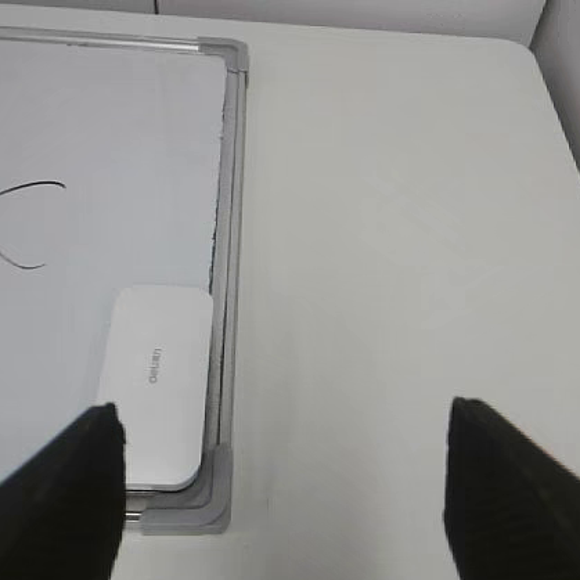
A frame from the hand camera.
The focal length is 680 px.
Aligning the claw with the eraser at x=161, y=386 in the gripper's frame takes 6.7 cm left and 13.0 cm down.
